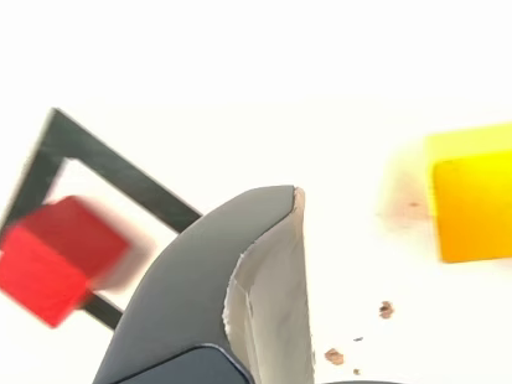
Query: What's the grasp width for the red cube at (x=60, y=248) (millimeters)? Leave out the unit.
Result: 42
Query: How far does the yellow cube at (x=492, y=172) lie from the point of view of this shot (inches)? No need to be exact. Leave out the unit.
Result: 6
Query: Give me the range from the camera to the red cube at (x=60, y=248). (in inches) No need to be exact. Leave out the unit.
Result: 8
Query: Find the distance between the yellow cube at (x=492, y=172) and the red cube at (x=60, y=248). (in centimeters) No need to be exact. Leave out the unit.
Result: 18
